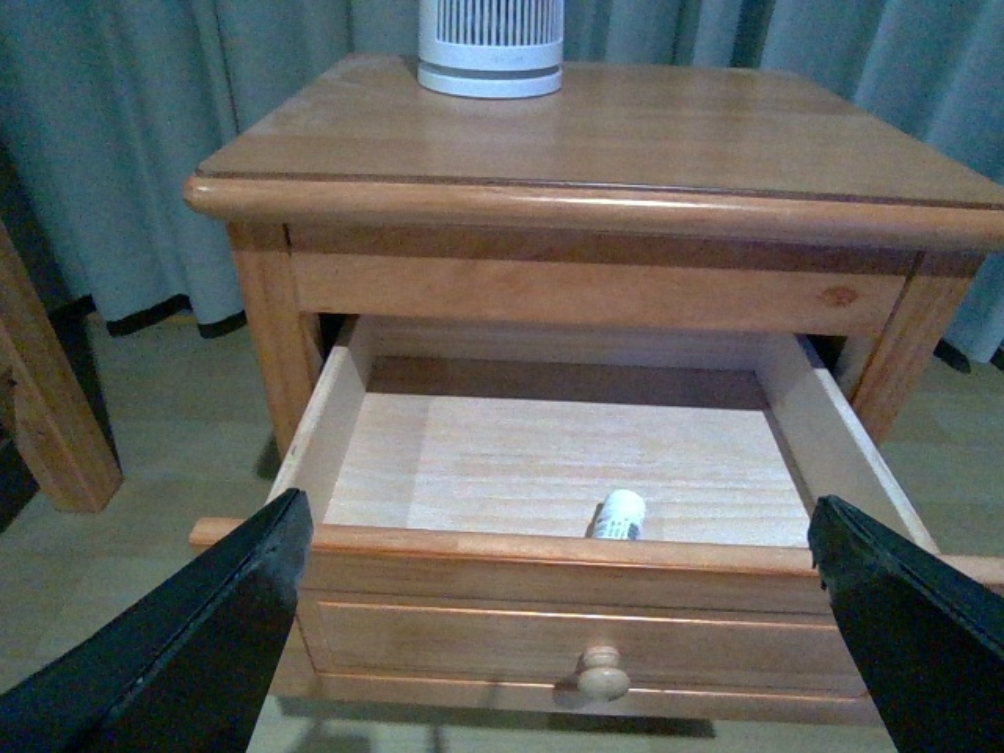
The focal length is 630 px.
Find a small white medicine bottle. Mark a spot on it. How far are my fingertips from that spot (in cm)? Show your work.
Where the fingertips would meet: pixel (556, 517), depth ≈ 10.2 cm
Small white medicine bottle: pixel (617, 512), depth ≈ 39.4 cm
Forward = object depth − fingertip depth = 39.4 − 10.2 = 29.2 cm
Right of the fingertips ≈ 6.4 cm
Down from the fingertips ≈ 5.8 cm
Straight-line distance = √(forward² + right² + down²) = √(29.2² + 6.4² + 5.8²) = 30.5 cm
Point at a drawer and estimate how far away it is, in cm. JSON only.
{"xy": [548, 571], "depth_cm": 27.3}
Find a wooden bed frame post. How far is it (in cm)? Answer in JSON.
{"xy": [41, 392], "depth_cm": 67.5}
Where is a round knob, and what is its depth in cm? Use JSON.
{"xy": [604, 678], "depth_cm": 30.0}
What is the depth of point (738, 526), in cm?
42.3
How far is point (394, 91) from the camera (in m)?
0.539
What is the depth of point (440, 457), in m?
0.467
